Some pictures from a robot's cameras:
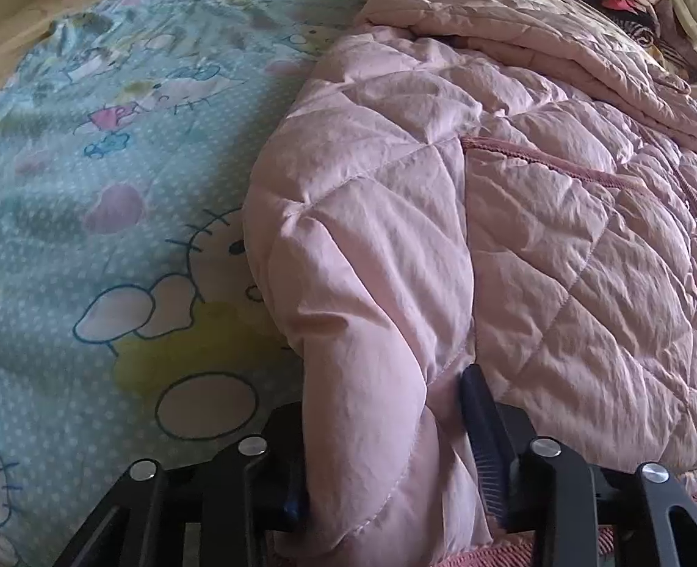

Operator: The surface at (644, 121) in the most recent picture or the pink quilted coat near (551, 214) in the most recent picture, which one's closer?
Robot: pink quilted coat near (551, 214) in the most recent picture
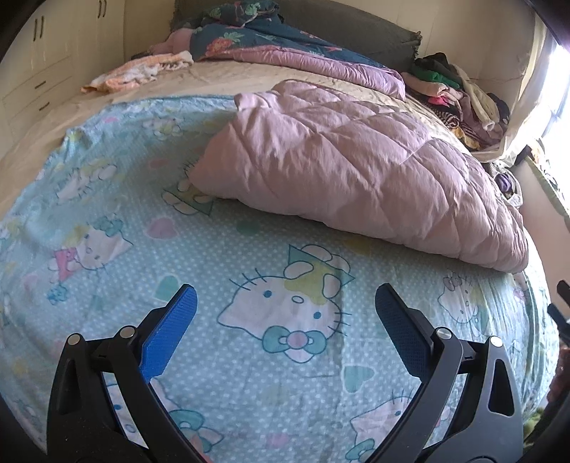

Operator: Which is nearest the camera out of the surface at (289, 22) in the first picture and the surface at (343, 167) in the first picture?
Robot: surface at (343, 167) in the first picture
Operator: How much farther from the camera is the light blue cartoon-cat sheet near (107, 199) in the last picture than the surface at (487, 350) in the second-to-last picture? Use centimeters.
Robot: 9.0
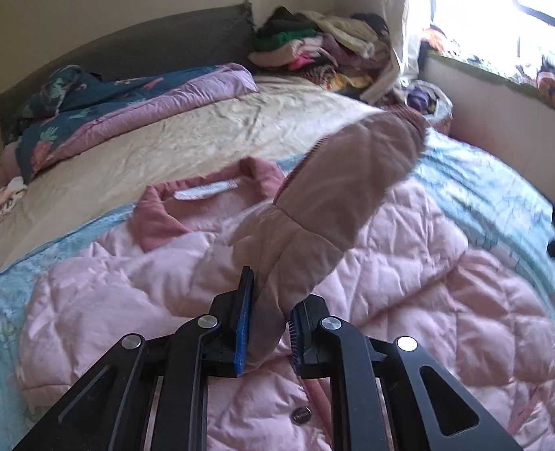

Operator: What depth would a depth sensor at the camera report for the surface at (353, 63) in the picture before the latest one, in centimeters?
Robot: 91.3
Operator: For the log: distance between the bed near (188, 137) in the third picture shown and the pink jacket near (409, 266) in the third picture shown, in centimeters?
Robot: 66.4
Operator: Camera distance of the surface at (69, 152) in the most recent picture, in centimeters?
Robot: 73.8
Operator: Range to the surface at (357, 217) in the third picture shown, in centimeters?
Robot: 9.5
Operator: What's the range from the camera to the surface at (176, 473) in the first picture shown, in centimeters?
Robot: 7.3
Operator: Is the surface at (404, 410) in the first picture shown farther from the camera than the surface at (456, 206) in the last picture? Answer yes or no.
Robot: no
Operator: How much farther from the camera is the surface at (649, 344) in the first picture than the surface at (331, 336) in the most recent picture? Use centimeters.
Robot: 4.5
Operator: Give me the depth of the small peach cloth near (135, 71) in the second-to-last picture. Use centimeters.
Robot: 55.9
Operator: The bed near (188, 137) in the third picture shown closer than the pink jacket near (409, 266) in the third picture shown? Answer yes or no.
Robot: no
